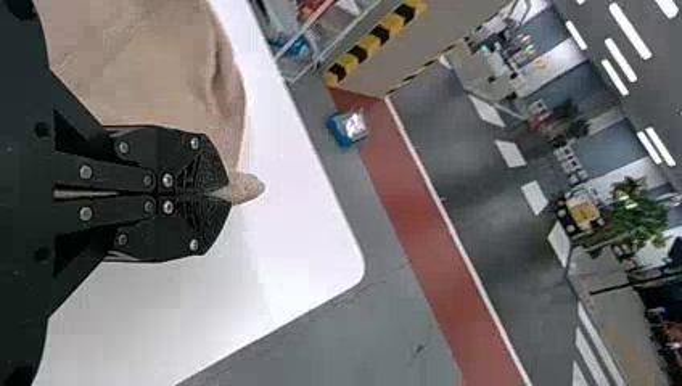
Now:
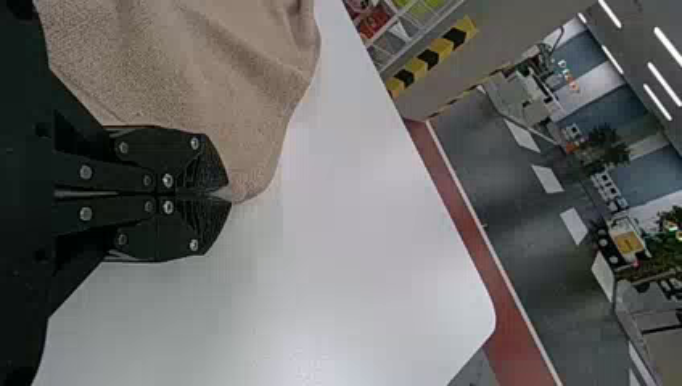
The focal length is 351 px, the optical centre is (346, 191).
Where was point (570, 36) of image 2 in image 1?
[538, 10]
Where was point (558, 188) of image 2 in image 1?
[521, 163]
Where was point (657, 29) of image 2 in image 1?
[613, 5]
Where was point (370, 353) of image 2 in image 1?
[198, 300]
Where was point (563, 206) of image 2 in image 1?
[525, 180]
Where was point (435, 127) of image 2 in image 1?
[395, 103]
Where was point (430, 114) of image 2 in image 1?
[387, 91]
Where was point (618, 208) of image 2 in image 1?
[578, 180]
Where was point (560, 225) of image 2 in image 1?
[520, 198]
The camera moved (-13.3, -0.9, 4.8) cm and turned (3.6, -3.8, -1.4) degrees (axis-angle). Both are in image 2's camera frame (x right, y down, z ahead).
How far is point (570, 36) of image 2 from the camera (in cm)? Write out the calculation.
Same point in image 1: (538, 10)
Lens distortion: small
Corrected for the turn = (538, 10) rotated by (-3.6, 3.8, 1.4) degrees = (567, 36)
Parallax in x = 567 − 570 = -3 px, too small to triangulate
Depth ≈ 1125.6 cm
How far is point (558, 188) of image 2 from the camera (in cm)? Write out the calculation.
Same point in image 1: (521, 163)
Lens distortion: small
Corrected for the turn = (521, 163) rotated by (-3.6, 3.8, 1.4) degrees = (551, 189)
Parallax in x = 551 − 558 = -7 px, too small to triangulate
Depth ≈ 688.5 cm
